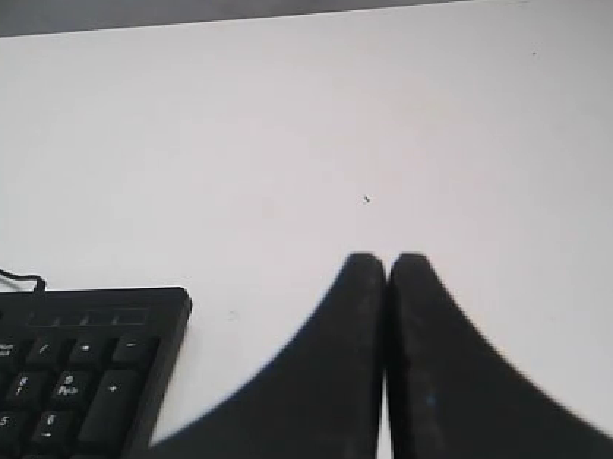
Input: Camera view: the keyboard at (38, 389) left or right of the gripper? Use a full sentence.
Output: Aligning the TCP with the keyboard at (38, 389) requires a shift to the left.
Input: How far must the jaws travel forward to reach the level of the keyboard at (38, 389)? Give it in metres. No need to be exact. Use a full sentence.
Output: Only counting the approach direction, the keyboard at (38, 389) is forward of the fingertip plane by 0.14 metres.
